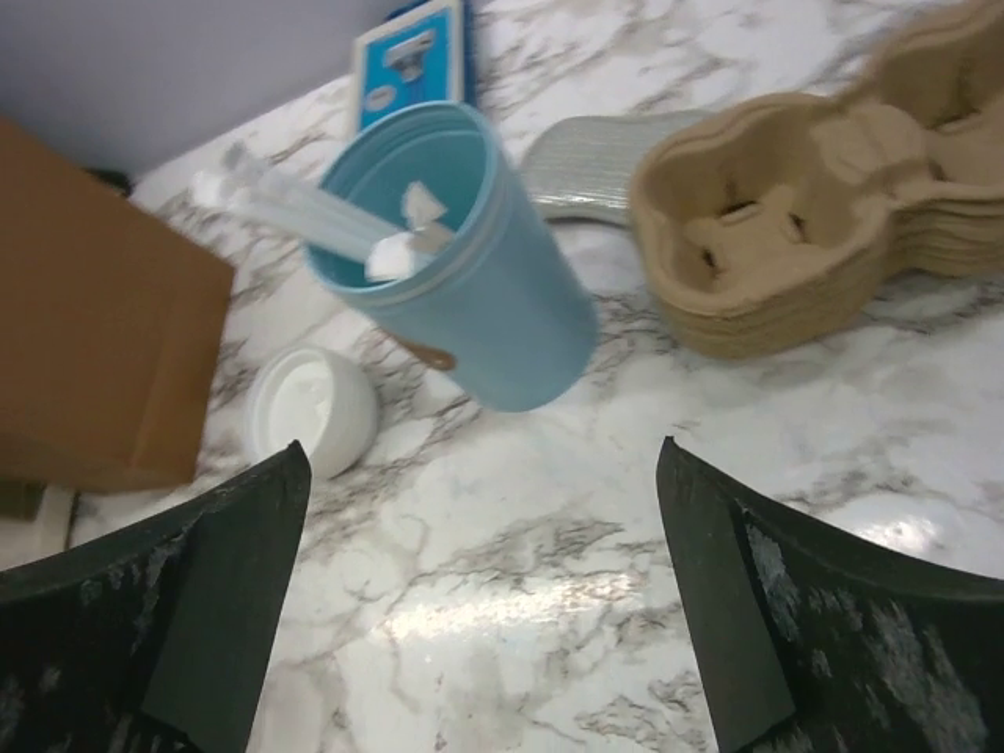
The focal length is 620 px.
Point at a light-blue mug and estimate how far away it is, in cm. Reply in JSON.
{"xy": [496, 314], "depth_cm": 30.1}
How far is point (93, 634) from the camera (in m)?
0.07
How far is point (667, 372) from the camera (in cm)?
36.2
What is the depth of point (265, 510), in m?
0.12
